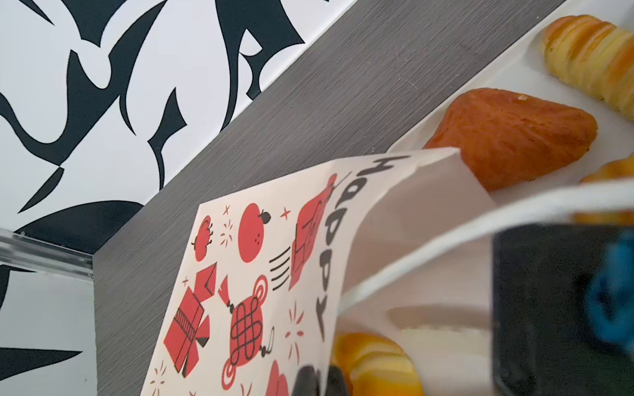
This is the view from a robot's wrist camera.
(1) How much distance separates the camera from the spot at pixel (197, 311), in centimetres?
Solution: I'd estimate 22.4 centimetres.
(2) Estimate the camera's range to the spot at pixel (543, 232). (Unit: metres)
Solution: The depth is 0.070 metres.
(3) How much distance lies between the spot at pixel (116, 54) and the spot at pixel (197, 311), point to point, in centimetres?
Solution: Just about 36.8 centimetres.
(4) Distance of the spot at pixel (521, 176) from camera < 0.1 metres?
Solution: no
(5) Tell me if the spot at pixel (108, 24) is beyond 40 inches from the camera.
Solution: no
